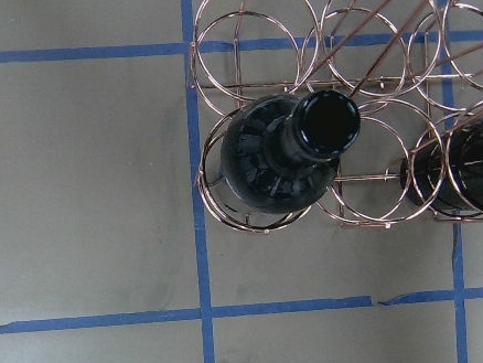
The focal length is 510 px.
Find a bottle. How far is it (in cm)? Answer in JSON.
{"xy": [277, 153], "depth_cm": 26.5}
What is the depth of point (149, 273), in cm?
46.1
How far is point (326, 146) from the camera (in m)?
0.212
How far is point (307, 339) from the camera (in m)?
0.471
